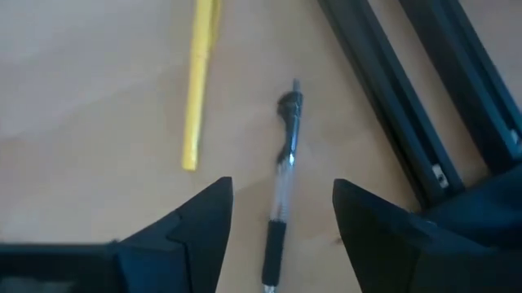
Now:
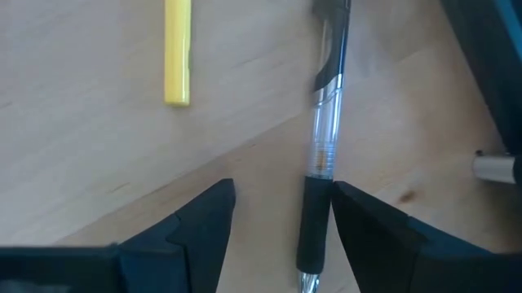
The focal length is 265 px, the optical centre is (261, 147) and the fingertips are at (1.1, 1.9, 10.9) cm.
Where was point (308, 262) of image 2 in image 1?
[271, 277]
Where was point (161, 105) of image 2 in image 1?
[178, 168]
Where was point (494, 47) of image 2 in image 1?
[402, 140]
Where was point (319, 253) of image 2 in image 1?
[277, 271]
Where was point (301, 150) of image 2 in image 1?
[267, 203]
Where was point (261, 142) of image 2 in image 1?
[241, 195]
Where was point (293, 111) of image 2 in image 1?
[263, 175]
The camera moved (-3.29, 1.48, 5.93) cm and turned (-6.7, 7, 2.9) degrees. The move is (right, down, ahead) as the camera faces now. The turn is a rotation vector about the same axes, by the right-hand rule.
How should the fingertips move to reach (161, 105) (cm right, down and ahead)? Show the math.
In image 1: (178, 168)
Lens distortion: small
Without the rotation = (178, 168) rotated by (6.7, -7, -2.9) degrees = (142, 142)
Parallax in y = 142 - 105 = 37 px
Pixels from centre = 142 - 147 = -5 px
Depth = (focal length · move down - pixels from centre · move ahead) / parallax = (265 · 1.48 - (-5) · 5.93) / 37 = (392.2 - (-29.65)) / 37 = 421.85 / 37 = 11.4 cm
Right of the camera = (x - centre x) · depth / focal length = (161 - 261) · 11.4 / 265 = -4.3 cm
Down from the camera = (y - centre y) · depth / focal length = (105 - 147) · 11.4 / 265 = -1.8 cm
Offset = (right, down, depth) - fingertips = (-4.3, -1.8, 11.4) - (1.1, 1.9, 10.9) = (-5.4, -3.7, 0.5) cm
Between the fingers? no
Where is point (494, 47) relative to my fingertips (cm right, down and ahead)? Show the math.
In image 1: (402, 140)
Lens distortion: small
Without the rotation = (402, 140) rotated by (6.7, -7, -2.9) degrees = (363, 104)
Parallax in x = 363 - 494 = -131 px
Pixels from centre = 363 - 261 = 102 px
Depth = (focal length · move right - pixels from centre · move ahead) / parallax = (265 · (-3.29) - 102 · 5.93) / (-131) = (-871.85 - 604.86) / (-131) = -1476.71 / (-131) = 11.3 cm
Right of the camera ≈ 10.1 cm
Down from the camera ≈ -4.3 cm
Offset = (right, down, depth) - fingertips = (10.1, -4.3, 11.3) - (1.1, 1.9, 10.9) = (9.0, -6.2, 0.4) cm
Between the fingers? no
